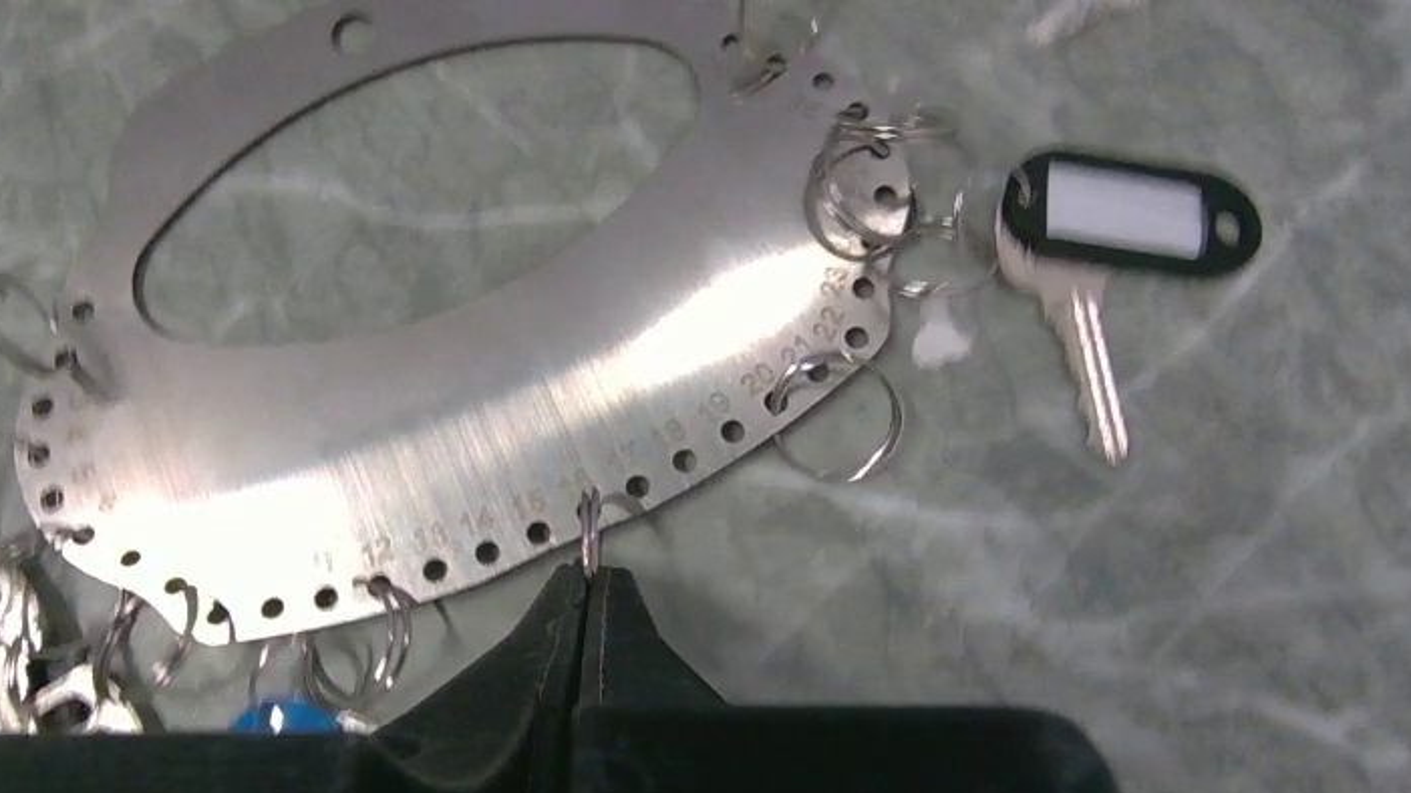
At its longest, the black tag at 1114,212 measures roughly 49 millimeters.
